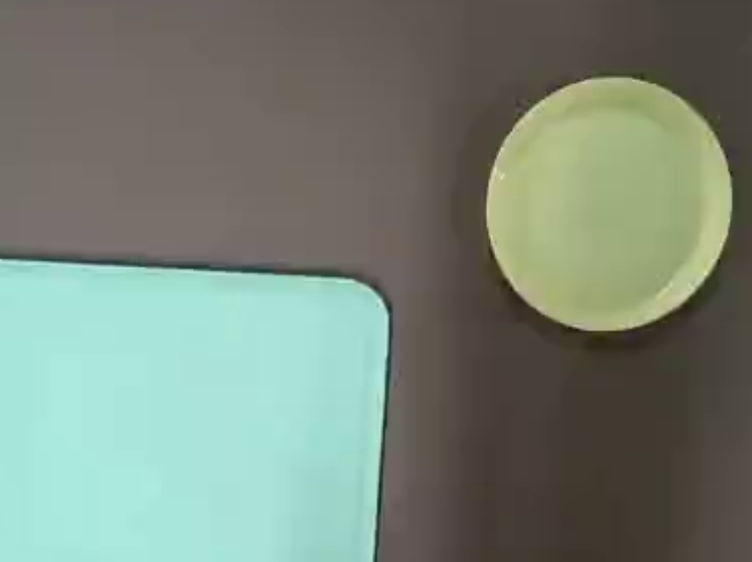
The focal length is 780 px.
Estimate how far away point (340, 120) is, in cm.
58.1
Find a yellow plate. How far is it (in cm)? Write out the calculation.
Pixel: (607, 204)
Edge pixels: (596, 78), (621, 332)
Size in the image = sqrt((621 - 596)^2 + (332 - 78)^2) = 255 px
True size: about 18.9 cm
Distance = focal length * true size / size in the image = 780 * 18.9 / 255 = 57.8 cm
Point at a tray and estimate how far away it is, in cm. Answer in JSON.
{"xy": [138, 433], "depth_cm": 60.7}
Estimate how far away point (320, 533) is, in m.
0.620
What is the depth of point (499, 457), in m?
0.618
